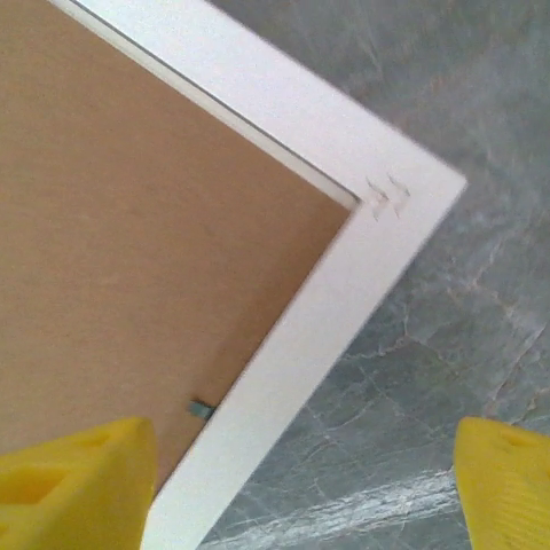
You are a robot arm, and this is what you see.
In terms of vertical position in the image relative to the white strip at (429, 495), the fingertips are further up.
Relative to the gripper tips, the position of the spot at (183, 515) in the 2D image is lower.
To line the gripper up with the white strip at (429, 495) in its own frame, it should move 1.6in right and 2.2in down.
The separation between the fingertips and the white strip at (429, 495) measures 2.9in.
